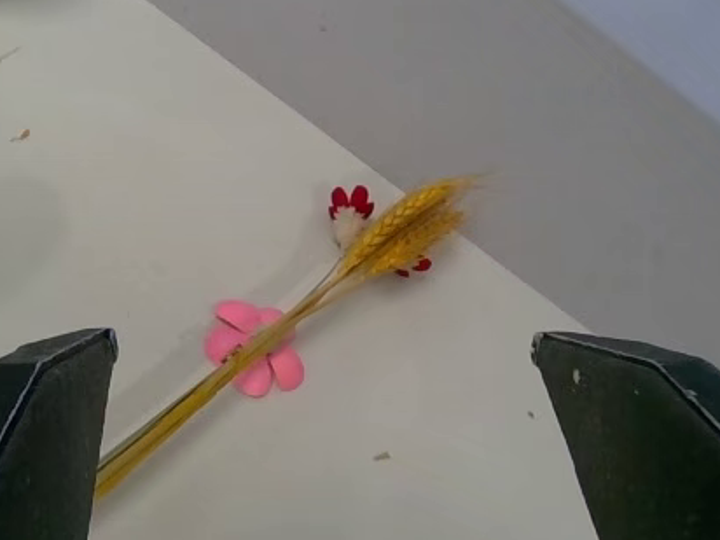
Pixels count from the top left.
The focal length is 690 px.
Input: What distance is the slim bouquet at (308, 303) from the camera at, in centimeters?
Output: 32.4 cm
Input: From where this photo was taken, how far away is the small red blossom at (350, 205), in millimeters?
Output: 374 mm
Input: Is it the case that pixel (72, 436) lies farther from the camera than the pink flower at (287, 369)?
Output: no
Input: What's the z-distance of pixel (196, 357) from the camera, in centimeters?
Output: 27.4 cm
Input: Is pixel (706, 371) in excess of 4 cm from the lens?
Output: yes
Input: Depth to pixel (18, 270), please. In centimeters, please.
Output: 25.4 cm
